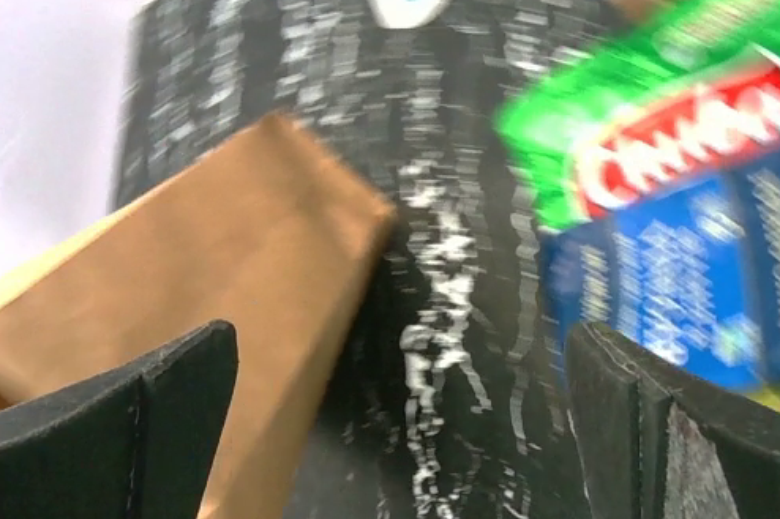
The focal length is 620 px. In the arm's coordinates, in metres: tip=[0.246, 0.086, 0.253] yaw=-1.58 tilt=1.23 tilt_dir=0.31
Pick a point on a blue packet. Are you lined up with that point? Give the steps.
Blue packet: pixel (752, 276)
Where the gripper would land, going straight down: (711, 370)
Gap right in the image: about 0.037 m
Gap up in the image: about 0.039 m
Image right, in the arm's axes = (cos(yaw), sin(yaw)) = (cos(-1.58), sin(-1.58)) = (-0.009, -1.000)
Image up, in the arm's axes = (-sin(yaw), cos(yaw)) = (1.000, -0.009)
Move = gap right * image right + gap up * image up = 0.037 * (-0.009, -1.000) + 0.039 * (1.000, -0.009) = (0.039, -0.037) m
New position = tip + move = (0.246, 0.086) + (0.039, -0.037) = (0.285, 0.049) m
Distance to move = sqrt(0.039^2 + (-0.037)^2) = 0.054 m
Lined up (within 0.02 m)? 0.054 >= 0.02, so no
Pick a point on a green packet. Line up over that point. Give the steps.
Green packet: pixel (709, 87)
Where the gripper would land, going straight down: (711, 370)
Gap right in the image: about 0.022 m
Gap up in the image: about 0.151 m
Image right, in the arm's axes = (cos(yaw), sin(yaw)) = (cos(-1.58), sin(-1.58)) = (-0.009, -1.000)
Image up, in the arm's axes = (-sin(yaw), cos(yaw)) = (1.000, -0.009)
Move = gap right * image right + gap up * image up = 0.022 * (-0.009, -1.000) + 0.151 * (1.000, -0.009) = (0.151, -0.023) m
New position = tip + move = (0.246, 0.086) + (0.151, -0.023) = (0.397, 0.063) m
Distance to move = sqrt(0.151^2 + (-0.023)^2) = 0.153 m
Lined up to begin with (within 0.02 m)? 0.153 >= 0.02, so no
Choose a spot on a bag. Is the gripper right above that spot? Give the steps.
Bag: pixel (264, 238)
Where the gripper would land, going straight down: (711, 370)
Gap right in the image: about -0.220 m
Gap up in the image: about 0.085 m
Image right, in the arm's axes = (cos(yaw), sin(yaw)) = (cos(-1.58), sin(-1.58)) = (-0.009, -1.000)
Image up, in the arm's axes = (-sin(yaw), cos(yaw)) = (1.000, -0.009)
Move = gap right * image right + gap up * image up = -0.220 * (-0.009, -1.000) + 0.085 * (1.000, -0.009) = (0.087, 0.219) m
New position = tip + move = (0.246, 0.086) + (0.087, 0.219) = (0.333, 0.305) m
Distance to move = sqrt(0.087^2 + 0.219^2) = 0.236 m
Lined up (within 0.02 m)? 0.236 >= 0.02, so no
